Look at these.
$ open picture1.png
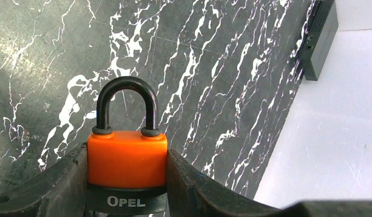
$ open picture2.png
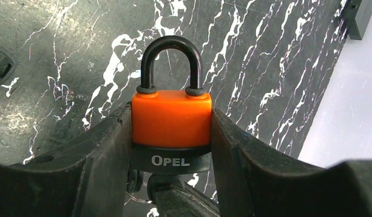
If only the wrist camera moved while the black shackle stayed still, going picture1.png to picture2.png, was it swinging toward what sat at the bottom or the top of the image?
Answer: the bottom
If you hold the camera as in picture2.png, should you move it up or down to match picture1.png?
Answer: up
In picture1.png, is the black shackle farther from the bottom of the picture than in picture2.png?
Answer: no
